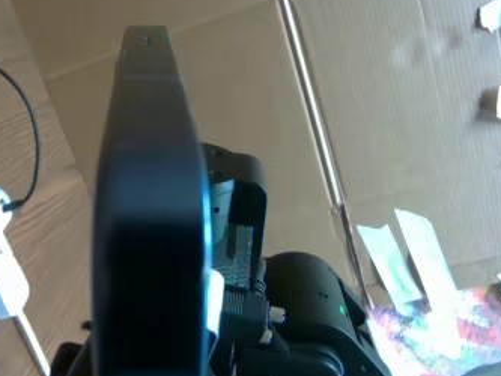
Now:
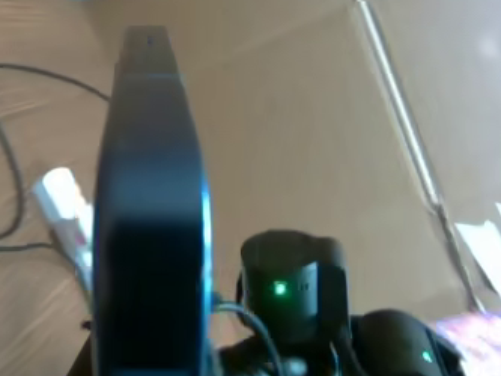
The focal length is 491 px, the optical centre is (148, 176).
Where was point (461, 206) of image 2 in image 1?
[361, 209]
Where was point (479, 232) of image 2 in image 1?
[376, 234]
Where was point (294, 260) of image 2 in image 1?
moved
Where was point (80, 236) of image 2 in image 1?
out of view
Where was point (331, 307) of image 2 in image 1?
moved
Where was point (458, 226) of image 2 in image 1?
[358, 227]
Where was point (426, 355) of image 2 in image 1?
moved
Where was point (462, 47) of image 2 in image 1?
[375, 54]
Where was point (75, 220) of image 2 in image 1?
out of view
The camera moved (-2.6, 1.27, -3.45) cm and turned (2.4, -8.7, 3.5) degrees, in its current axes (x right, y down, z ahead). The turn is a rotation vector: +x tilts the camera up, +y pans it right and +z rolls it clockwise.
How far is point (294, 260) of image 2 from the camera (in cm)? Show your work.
Match in image 1: it moved, so can't triangulate
Depth by eye ≈ 31.8 cm
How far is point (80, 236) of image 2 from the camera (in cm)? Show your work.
Match in image 1: out of view, so can't triangulate
Depth by eye ≈ 57.1 cm
